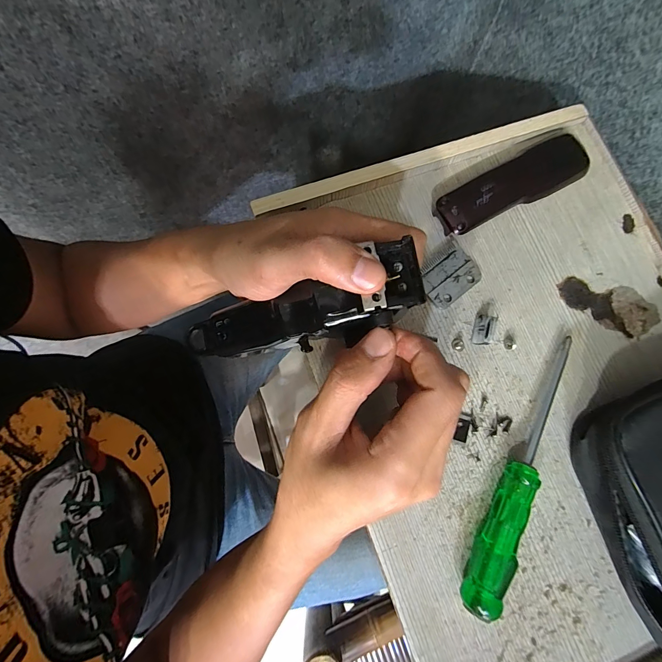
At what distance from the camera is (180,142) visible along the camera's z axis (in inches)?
18.32

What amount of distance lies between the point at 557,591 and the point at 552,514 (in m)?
0.046

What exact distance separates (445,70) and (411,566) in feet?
2.012

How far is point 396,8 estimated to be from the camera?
0.398m

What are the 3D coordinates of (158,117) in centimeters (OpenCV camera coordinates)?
(-20.0, -25.1, 42.2)

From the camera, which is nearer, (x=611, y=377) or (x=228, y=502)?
(x=611, y=377)

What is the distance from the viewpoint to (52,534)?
10.88 inches

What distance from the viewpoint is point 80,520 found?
30.8cm

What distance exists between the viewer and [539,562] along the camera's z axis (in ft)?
0.743

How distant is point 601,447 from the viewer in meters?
0.208

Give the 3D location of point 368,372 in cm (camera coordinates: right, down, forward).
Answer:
(1.9, 2.0, 16.6)

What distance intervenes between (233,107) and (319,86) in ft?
0.380

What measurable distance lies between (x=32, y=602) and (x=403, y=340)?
29.2 cm

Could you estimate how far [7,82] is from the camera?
0.339 metres

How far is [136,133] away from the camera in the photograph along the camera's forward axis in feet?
1.415

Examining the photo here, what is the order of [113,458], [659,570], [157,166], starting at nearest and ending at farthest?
[659,570] → [113,458] → [157,166]

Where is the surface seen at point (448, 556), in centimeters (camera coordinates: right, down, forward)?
(7.9, 14.9, 22.9)

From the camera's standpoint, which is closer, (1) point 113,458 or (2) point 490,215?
(2) point 490,215

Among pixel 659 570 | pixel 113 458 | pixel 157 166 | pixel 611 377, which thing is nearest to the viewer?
pixel 659 570

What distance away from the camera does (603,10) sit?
10.98 inches

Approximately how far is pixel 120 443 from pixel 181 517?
150 millimetres

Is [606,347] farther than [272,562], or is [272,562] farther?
[606,347]

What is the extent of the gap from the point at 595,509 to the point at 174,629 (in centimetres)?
34.0
